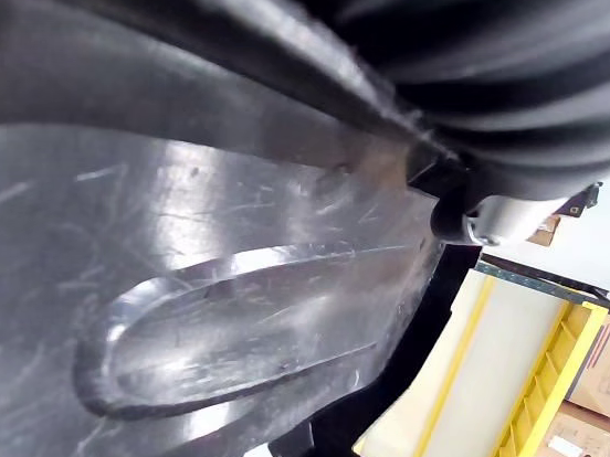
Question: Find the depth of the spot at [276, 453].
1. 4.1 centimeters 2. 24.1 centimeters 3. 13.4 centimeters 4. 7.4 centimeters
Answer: 3.

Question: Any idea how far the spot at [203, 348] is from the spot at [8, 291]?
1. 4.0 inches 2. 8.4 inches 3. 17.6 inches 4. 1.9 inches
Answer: 4.

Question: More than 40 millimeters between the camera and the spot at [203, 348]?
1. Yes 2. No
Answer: 1.

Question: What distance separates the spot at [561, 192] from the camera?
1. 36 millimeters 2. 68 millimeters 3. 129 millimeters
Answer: 2.

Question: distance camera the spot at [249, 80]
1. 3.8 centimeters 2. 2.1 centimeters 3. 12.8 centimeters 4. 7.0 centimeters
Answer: 4.

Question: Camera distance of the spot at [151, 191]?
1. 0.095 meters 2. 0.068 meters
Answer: 2.

